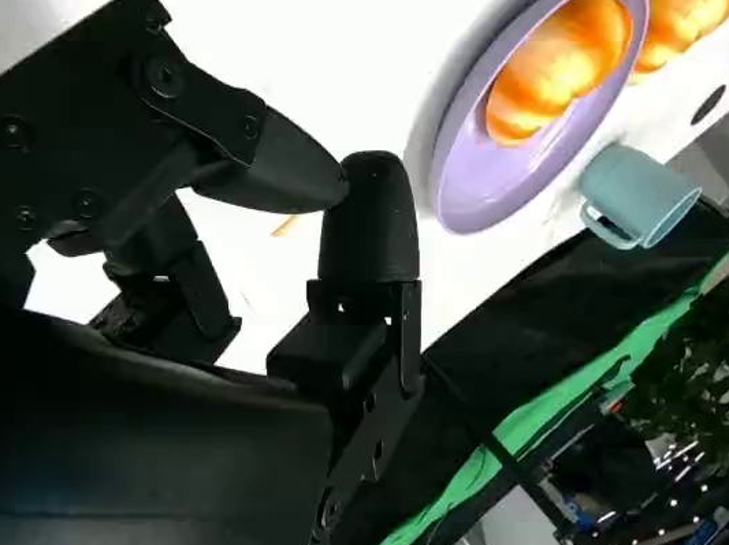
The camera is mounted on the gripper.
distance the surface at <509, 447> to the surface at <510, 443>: 0.02 meters
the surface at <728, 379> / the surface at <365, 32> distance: 4.40 meters
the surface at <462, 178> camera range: 0.39 meters
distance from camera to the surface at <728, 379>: 3.76 meters
